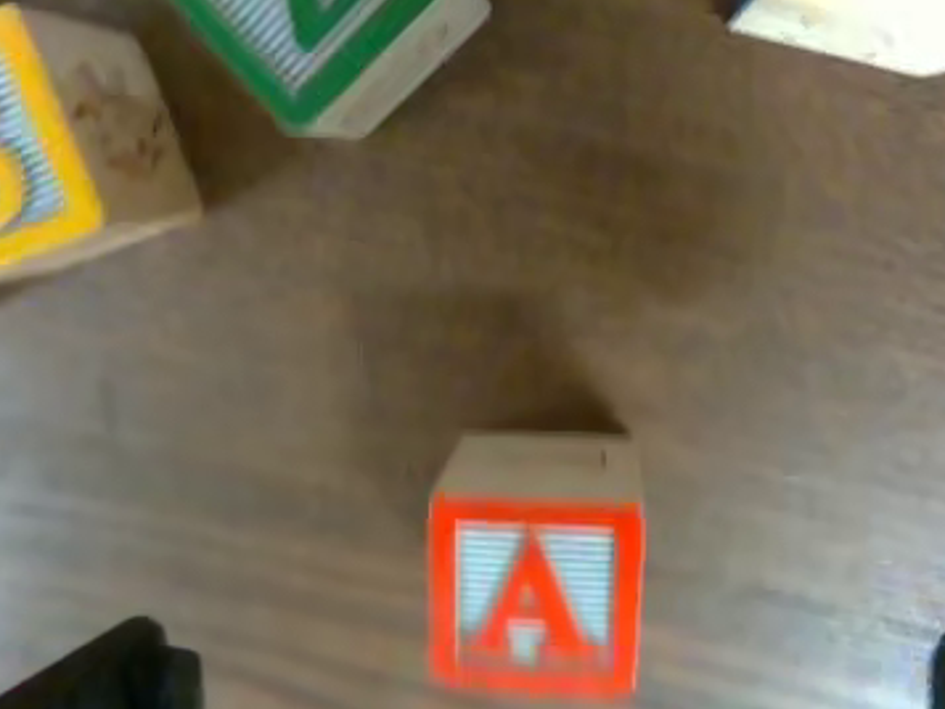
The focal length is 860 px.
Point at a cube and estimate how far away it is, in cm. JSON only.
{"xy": [538, 522], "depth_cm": 11.9}
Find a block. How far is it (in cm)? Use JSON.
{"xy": [3, 123], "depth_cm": 11.3}
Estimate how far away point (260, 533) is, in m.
0.157
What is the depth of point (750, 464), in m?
0.146
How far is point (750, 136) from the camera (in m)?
0.134
